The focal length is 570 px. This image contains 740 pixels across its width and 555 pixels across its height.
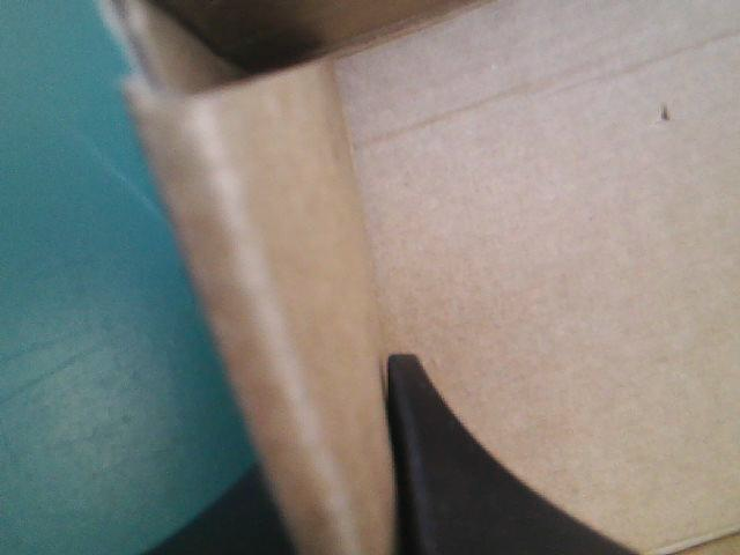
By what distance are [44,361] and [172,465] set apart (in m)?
0.06

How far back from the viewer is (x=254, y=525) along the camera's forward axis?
6.4cm

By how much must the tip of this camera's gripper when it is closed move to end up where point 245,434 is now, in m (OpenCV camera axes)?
(-0.048, 0.040, 0.101)

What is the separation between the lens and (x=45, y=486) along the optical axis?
21.7 centimetres

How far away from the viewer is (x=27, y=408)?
0.704 ft

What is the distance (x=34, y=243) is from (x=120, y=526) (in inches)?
4.41

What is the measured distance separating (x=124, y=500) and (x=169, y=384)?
4.7 cm

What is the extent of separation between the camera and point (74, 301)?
21.4 centimetres

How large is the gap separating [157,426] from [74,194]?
92 mm

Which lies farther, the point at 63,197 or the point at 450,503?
the point at 63,197

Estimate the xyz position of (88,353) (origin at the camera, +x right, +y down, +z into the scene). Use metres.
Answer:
(-0.103, 0.039, 0.215)

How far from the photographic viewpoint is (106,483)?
21.9 cm

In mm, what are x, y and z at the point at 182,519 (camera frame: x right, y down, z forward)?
(-70, 104, 222)

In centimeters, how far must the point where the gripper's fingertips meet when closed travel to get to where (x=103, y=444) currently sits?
14.6

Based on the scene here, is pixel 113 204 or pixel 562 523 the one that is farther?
pixel 113 204

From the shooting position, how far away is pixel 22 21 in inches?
8.13

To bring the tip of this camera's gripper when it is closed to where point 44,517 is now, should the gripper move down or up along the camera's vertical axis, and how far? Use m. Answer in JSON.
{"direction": "down", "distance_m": 0.070}

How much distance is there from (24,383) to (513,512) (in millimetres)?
207

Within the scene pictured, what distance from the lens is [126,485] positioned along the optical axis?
0.720ft

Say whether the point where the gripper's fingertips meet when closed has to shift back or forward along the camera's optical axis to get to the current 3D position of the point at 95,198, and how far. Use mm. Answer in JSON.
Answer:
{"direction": "forward", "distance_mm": 92}

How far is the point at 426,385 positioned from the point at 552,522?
3.8cm

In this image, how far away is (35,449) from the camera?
0.22 metres

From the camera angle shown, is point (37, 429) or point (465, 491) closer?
point (465, 491)

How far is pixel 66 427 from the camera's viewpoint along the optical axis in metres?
0.22

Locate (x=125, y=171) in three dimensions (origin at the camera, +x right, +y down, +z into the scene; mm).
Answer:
(-88, -29, 212)
